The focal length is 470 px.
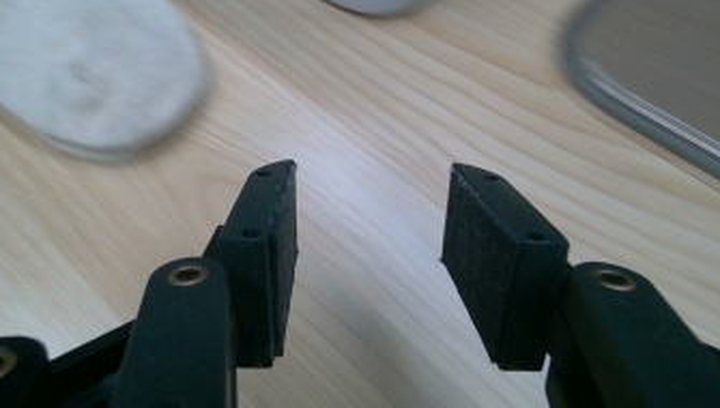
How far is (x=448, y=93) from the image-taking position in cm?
17.8

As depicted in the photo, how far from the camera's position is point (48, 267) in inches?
5.33

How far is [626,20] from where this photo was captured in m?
0.201

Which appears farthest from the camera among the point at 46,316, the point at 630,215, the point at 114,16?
the point at 114,16

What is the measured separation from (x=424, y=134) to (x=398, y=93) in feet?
0.068

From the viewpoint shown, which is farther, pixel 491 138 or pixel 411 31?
pixel 411 31

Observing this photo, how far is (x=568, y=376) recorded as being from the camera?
0.071 meters

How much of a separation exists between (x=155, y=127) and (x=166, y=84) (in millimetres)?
22

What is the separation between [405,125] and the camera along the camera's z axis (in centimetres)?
17.0

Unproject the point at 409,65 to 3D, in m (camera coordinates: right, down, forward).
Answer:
(0.019, -0.055, 0.184)

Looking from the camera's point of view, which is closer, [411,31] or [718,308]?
[718,308]

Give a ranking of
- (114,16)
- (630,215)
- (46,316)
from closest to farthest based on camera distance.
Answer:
1. (46,316)
2. (630,215)
3. (114,16)

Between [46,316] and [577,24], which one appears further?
[577,24]

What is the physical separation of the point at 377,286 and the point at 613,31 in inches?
5.91

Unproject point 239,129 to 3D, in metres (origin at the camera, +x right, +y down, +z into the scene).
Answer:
(-0.043, -0.027, 0.165)

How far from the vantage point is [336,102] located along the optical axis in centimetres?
17.3

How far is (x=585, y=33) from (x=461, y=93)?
2.53 inches

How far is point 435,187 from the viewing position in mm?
158

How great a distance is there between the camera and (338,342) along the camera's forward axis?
0.132 m

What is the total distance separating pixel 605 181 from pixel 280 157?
0.111m

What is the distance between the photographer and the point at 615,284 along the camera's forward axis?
0.235 ft

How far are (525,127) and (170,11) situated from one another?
0.149 meters

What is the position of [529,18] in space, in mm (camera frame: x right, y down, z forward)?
(73, -80, 202)
